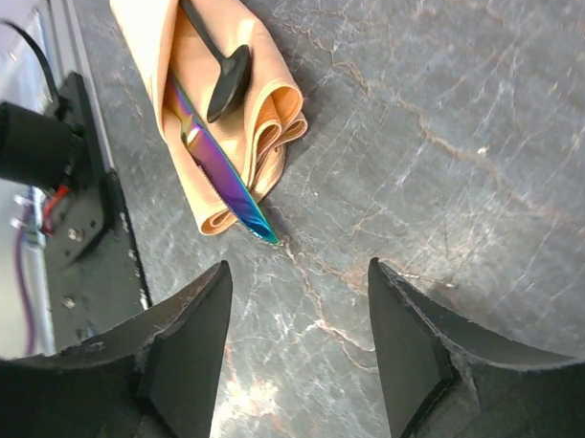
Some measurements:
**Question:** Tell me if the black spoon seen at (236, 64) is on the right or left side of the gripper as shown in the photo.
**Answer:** Left.

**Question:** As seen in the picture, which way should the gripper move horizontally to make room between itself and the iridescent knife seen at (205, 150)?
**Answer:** Right.

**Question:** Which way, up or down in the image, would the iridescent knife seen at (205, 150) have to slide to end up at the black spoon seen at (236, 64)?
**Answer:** Up.

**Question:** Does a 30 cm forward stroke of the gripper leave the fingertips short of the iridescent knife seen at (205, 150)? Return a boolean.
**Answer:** False

